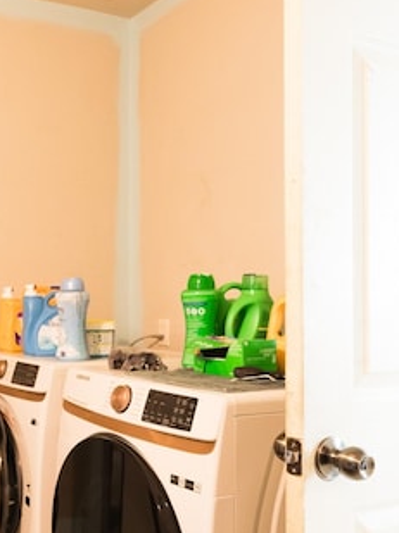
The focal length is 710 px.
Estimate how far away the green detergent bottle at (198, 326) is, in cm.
201.0
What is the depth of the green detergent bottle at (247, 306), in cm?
194.4
